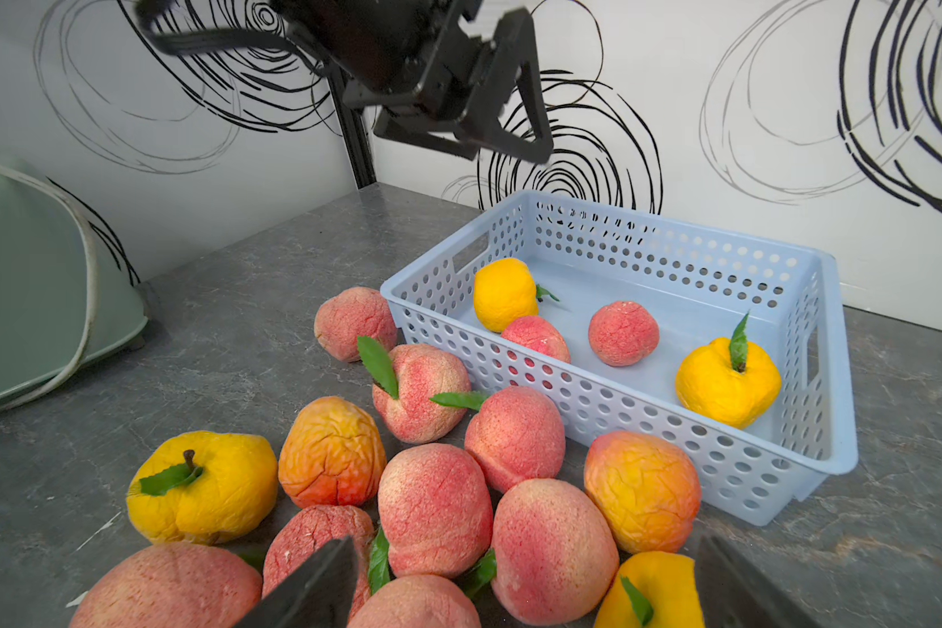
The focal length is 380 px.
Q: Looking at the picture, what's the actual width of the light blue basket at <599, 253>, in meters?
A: approx. 0.345 m
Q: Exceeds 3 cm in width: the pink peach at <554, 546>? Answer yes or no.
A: yes
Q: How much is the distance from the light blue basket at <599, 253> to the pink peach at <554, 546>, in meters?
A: approx. 0.353 m
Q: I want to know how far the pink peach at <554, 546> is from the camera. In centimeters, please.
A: approx. 18.5 cm
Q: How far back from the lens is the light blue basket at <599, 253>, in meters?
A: approx. 0.471 m
